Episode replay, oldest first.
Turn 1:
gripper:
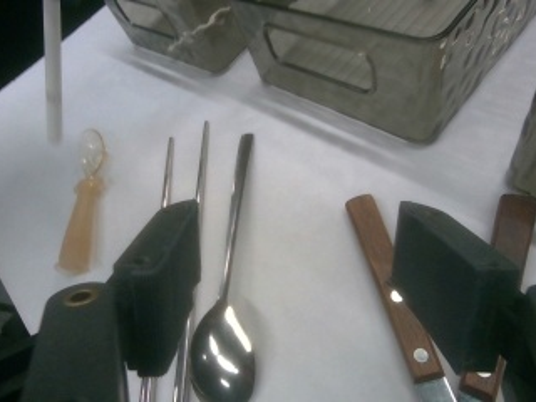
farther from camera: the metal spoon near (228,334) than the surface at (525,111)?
no
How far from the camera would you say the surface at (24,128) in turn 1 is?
0.378 meters
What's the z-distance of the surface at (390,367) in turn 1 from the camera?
0.168 meters
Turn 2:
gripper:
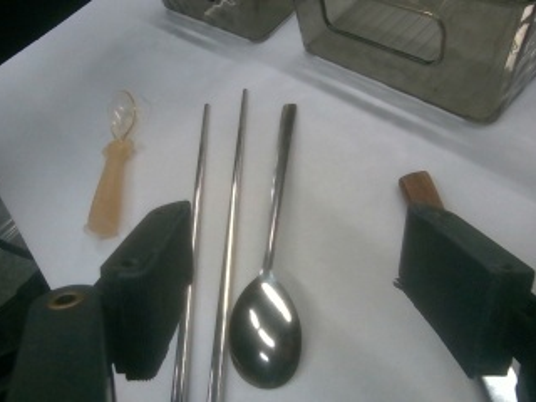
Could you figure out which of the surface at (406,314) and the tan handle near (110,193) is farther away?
the tan handle near (110,193)
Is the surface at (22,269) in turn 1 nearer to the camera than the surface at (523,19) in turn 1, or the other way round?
the surface at (523,19) in turn 1
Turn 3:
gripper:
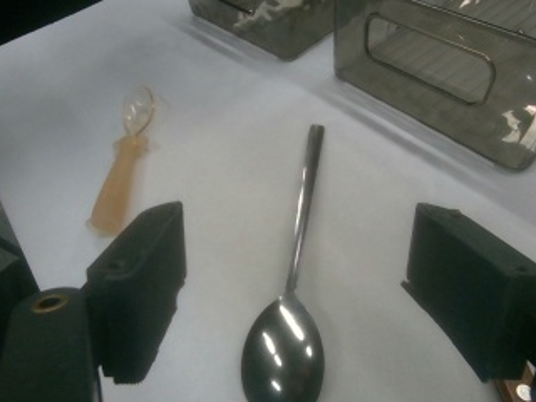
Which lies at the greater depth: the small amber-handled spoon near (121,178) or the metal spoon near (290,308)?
the small amber-handled spoon
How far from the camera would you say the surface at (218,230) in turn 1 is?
0.237 meters
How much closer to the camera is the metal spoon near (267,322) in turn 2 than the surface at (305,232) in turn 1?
0.044 meters
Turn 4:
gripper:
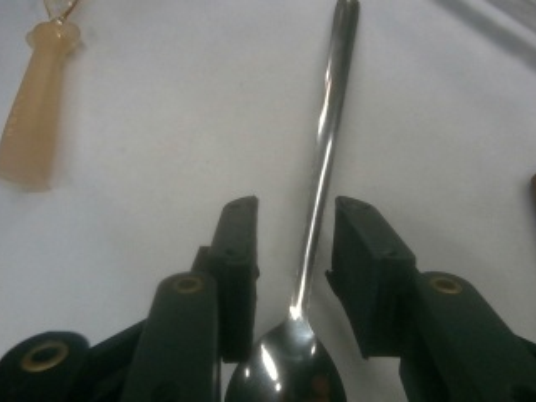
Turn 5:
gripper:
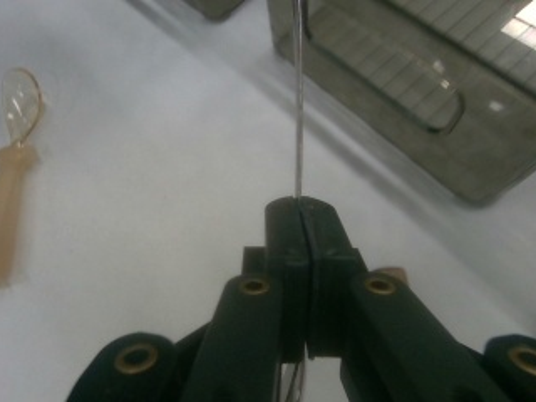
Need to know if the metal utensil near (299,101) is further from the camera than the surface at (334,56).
yes
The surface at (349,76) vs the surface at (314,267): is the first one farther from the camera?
yes
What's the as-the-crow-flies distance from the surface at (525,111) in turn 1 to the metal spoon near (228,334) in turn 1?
0.212 meters
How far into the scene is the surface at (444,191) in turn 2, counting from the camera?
0.197 meters
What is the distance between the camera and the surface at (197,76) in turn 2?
0.309 meters
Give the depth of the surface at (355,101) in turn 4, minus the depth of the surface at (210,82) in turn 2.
-0.159 meters
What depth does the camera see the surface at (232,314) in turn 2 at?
0.181 meters
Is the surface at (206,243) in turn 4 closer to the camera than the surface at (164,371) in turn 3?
yes
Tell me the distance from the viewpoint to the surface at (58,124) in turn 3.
0.299 meters
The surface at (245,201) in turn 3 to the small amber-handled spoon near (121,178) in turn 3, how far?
0.085 meters
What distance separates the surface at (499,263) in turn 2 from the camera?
0.069 meters
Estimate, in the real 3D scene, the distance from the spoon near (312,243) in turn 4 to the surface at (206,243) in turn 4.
0.038 meters
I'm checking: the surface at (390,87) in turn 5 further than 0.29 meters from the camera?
no
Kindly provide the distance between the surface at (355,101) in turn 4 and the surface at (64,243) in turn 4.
0.127 meters
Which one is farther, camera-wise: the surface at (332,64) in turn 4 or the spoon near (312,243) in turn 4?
the surface at (332,64) in turn 4
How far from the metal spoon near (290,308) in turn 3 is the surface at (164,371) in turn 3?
0.068 meters
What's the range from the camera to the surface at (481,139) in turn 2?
0.207 meters
